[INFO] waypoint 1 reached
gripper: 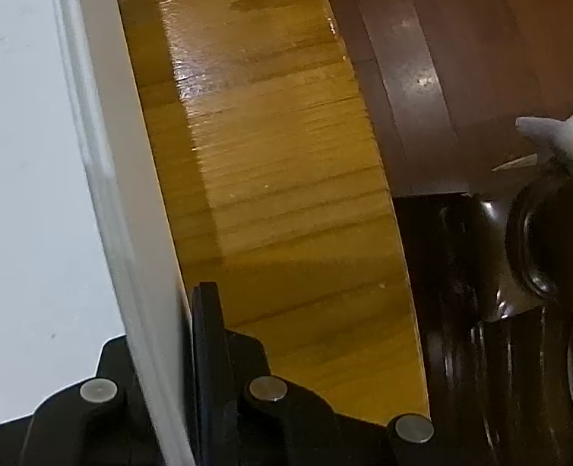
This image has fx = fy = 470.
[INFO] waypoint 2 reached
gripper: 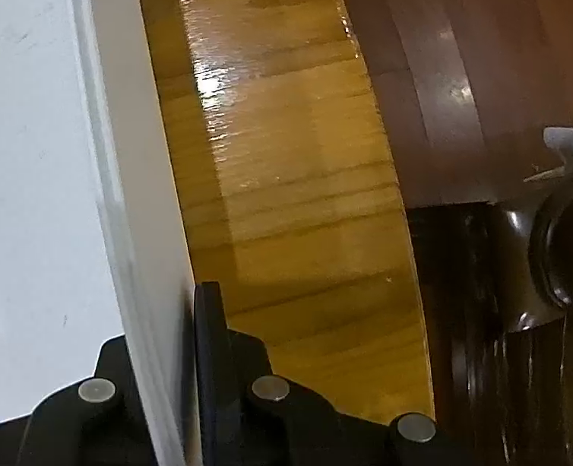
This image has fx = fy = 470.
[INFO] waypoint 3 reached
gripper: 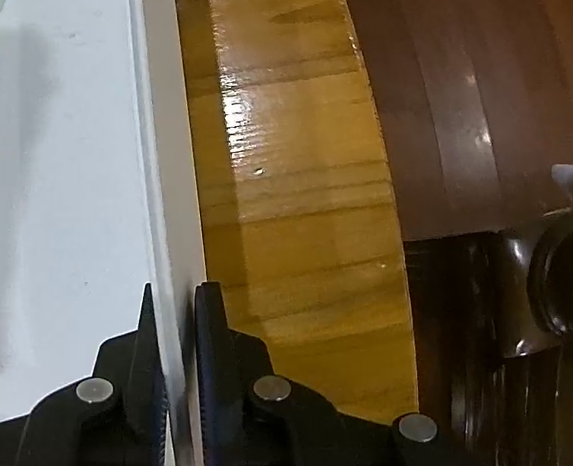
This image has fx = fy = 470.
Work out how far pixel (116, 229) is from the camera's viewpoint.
0.169 m.
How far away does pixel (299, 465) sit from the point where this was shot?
0.068 m.
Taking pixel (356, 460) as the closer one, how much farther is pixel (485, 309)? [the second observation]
0.330 m.
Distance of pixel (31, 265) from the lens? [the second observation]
0.146 m.
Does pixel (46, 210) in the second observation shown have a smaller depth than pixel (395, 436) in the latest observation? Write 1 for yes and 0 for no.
0
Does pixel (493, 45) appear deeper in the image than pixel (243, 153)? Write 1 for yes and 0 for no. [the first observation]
1
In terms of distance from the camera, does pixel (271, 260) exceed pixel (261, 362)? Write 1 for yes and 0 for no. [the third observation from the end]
1
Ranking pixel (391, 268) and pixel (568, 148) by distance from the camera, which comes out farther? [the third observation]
Pixel (568, 148).
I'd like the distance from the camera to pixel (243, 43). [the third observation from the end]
0.142 m.
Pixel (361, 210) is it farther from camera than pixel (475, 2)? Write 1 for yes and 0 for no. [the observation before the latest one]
0
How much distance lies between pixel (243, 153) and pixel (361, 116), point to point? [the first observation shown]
0.040 m.
